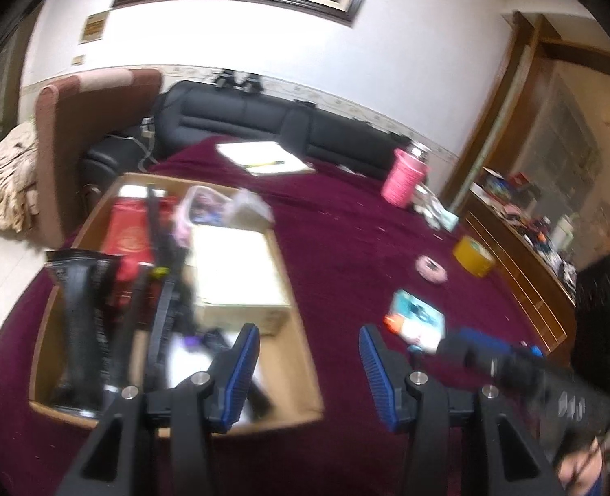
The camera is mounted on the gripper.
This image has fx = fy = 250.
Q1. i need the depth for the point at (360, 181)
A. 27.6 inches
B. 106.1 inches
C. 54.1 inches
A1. A

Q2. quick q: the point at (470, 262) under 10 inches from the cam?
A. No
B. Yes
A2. A

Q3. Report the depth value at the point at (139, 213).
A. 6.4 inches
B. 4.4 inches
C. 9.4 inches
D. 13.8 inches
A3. C

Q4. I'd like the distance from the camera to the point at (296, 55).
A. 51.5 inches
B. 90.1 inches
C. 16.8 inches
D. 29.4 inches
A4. A

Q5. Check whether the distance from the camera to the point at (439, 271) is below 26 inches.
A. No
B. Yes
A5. B

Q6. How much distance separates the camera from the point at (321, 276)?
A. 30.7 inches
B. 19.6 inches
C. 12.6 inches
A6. C

